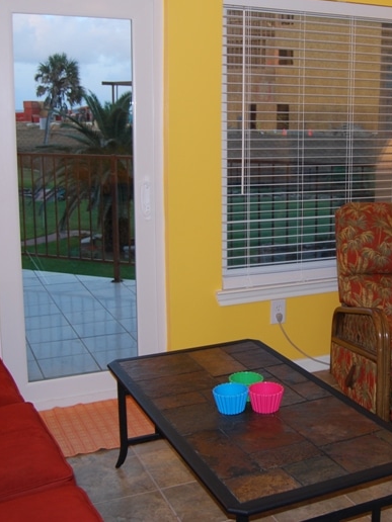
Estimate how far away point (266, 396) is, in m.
2.35
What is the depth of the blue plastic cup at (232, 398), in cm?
233.2
